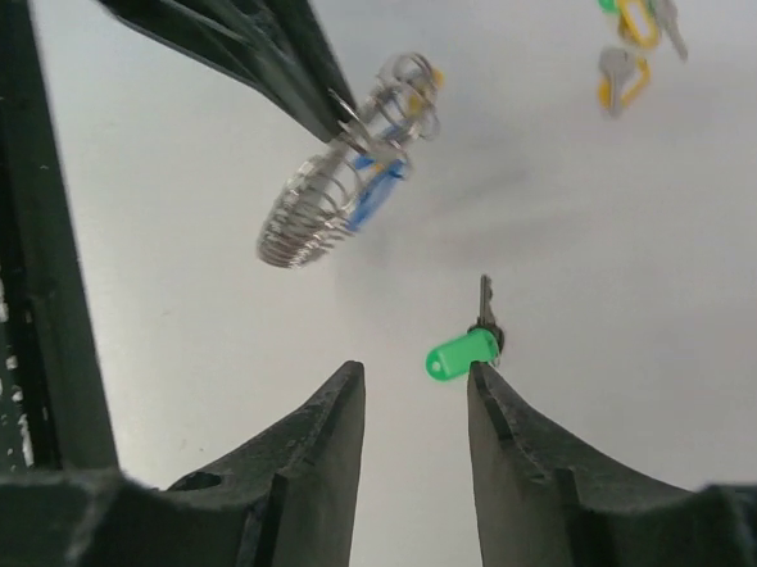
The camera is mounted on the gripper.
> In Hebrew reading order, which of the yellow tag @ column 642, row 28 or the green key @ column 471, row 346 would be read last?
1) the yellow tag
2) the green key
2)
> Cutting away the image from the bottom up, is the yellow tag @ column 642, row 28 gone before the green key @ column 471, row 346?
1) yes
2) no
2)
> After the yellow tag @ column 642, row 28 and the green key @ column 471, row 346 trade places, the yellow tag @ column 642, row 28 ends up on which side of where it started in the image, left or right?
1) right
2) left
2)
